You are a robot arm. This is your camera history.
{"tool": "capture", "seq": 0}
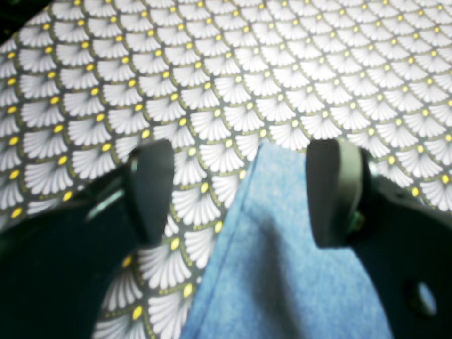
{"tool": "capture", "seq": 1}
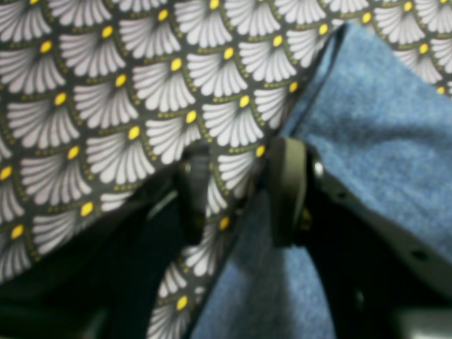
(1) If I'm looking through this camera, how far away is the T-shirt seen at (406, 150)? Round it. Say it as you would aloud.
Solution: Thirteen centimetres
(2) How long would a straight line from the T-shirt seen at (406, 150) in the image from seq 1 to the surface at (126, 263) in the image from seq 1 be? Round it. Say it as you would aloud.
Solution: Fourteen centimetres
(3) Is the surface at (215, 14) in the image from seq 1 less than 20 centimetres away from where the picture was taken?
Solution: Yep
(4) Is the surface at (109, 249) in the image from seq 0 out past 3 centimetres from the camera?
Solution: Yep
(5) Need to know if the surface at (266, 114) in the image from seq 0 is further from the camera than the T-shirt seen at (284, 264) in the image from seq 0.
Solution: Yep
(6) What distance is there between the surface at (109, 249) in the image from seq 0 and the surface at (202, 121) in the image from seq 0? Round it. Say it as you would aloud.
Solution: Fourteen centimetres
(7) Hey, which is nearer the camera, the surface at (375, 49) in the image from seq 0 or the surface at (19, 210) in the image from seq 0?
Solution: The surface at (19, 210) in the image from seq 0
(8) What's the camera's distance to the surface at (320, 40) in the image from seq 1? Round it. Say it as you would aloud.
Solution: Fourteen centimetres
